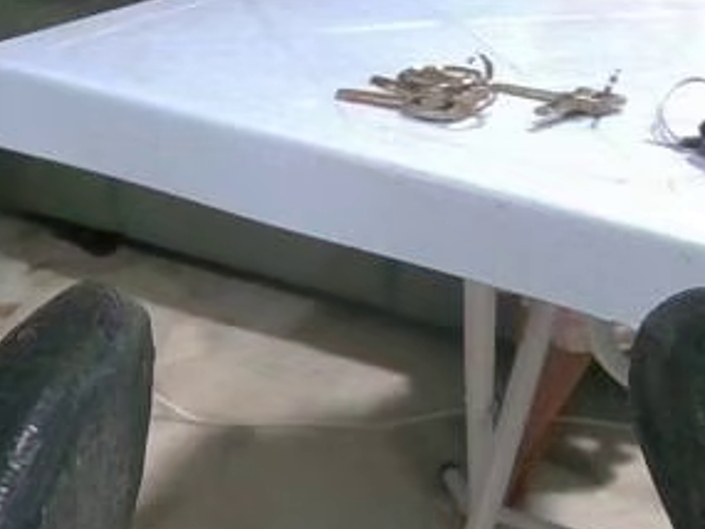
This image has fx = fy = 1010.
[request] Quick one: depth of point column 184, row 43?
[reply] It's roughly 51.9 centimeters from the lens.
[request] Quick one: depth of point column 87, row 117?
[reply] It's roughly 45.4 centimeters from the lens.
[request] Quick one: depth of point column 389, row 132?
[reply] It's roughly 42.8 centimeters from the lens.
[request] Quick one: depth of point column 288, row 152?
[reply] It's roughly 41.6 centimeters from the lens.
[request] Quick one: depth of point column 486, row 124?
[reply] It's roughly 44.6 centimeters from the lens.
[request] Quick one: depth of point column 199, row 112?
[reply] It's roughly 43.3 centimeters from the lens.
